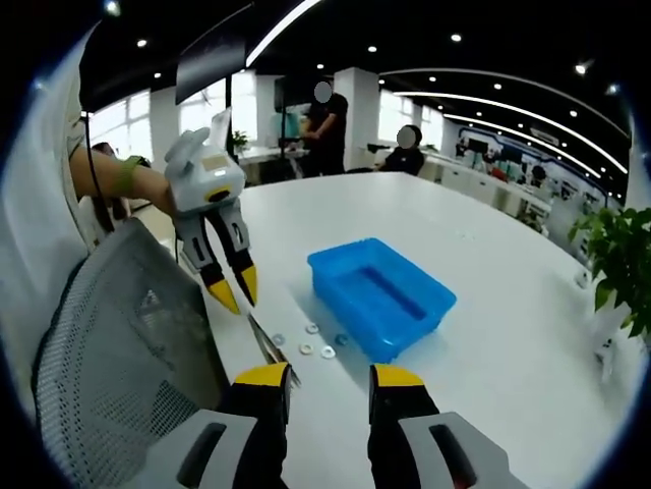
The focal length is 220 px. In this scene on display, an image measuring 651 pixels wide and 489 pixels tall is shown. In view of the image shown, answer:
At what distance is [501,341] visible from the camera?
21.9 cm

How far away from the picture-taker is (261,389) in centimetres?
7.4

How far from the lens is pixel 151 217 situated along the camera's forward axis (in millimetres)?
2510

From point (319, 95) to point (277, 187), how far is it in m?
1.453

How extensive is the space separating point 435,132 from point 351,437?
7.270 m

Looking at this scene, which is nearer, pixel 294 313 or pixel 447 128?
pixel 294 313

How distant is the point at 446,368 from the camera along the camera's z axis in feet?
0.657

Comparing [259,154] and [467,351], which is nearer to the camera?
[467,351]

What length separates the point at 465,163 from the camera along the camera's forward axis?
3.938m

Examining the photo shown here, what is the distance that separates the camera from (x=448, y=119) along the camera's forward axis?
487.1 centimetres

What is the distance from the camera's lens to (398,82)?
3.378 metres

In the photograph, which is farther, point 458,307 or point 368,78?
point 368,78

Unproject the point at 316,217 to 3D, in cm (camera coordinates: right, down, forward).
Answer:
(-2.9, -11.0, 53.4)

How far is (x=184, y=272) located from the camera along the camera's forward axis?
0.289 meters

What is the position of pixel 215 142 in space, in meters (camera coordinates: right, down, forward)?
(-0.518, -0.545, 0.776)

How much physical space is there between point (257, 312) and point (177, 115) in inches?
172.83

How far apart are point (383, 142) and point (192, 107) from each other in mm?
4226

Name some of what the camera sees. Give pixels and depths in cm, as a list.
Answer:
- container (382, 293): 30.4 cm
- tweezers (270, 351): 22.0 cm
